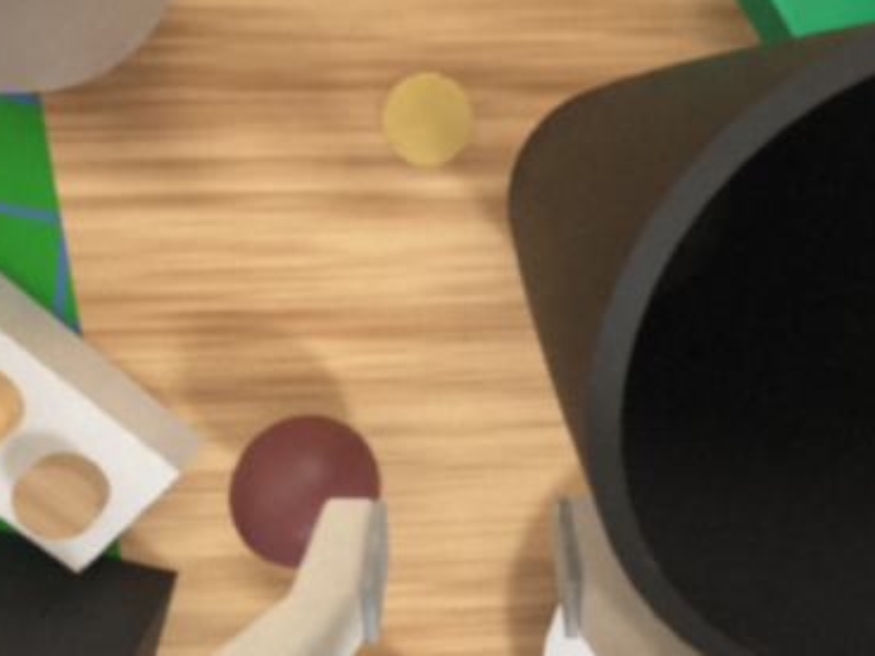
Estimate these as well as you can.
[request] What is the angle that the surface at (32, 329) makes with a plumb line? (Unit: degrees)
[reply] 0
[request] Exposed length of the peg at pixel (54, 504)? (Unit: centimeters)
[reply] 0.7
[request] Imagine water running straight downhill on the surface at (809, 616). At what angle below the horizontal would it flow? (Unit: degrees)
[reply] 89
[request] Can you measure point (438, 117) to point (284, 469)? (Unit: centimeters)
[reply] 9.7
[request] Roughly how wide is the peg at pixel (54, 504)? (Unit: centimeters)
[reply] 2.1
